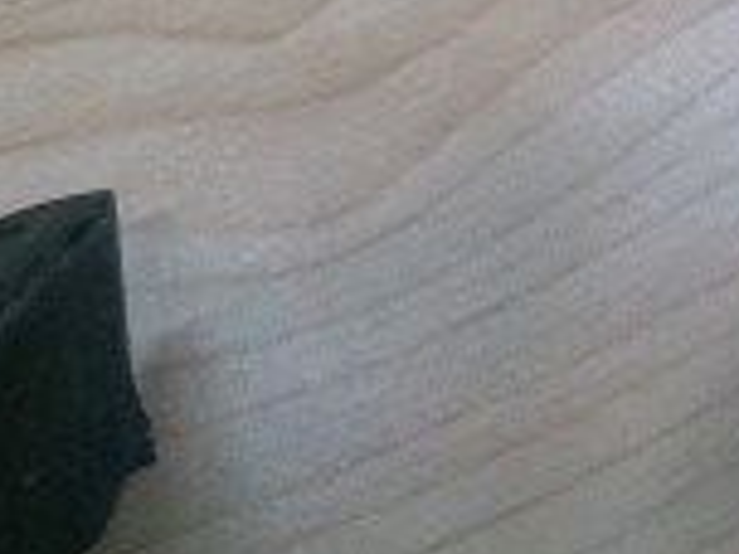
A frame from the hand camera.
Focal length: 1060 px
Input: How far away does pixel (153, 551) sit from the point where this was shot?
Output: Around 11 cm
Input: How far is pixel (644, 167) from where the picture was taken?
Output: Around 12 cm
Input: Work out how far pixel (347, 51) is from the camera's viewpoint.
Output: Around 13 cm
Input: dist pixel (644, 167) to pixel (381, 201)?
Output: Around 3 cm
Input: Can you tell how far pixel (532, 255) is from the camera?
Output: Around 12 cm
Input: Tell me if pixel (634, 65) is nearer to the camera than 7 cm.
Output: No
